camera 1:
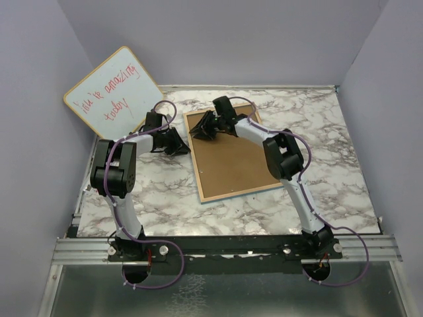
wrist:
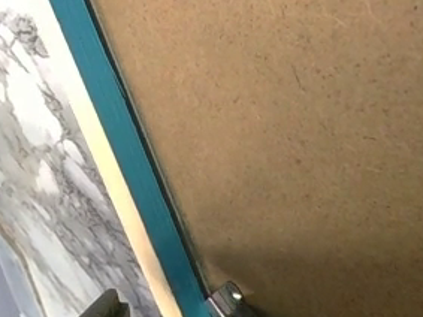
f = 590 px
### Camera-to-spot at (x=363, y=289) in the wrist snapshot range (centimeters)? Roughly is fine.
Approx. 10 cm

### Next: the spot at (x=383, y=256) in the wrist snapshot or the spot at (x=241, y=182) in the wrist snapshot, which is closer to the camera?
The spot at (x=383, y=256) in the wrist snapshot

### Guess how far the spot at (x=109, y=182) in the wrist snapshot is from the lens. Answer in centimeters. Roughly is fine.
Approx. 16 cm

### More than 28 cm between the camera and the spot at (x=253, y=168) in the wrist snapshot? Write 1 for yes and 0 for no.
0

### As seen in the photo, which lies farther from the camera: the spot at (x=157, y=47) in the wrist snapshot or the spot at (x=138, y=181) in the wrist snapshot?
The spot at (x=138, y=181) in the wrist snapshot

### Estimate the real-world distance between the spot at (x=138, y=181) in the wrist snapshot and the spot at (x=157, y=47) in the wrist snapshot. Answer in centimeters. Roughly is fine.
Approx. 4 cm

